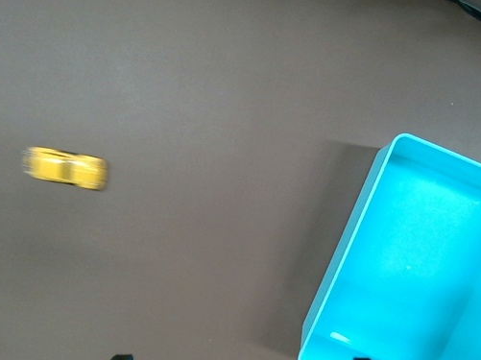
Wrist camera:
depth from camera for the turquoise bin
Give it in centimeters.
About 55.6 cm
How long is the yellow beetle car in actual size? Give it in centimeters.
About 13.0 cm
I'd like to know the width of the yellow beetle car. Give it in centimeters.
About 4.6 cm
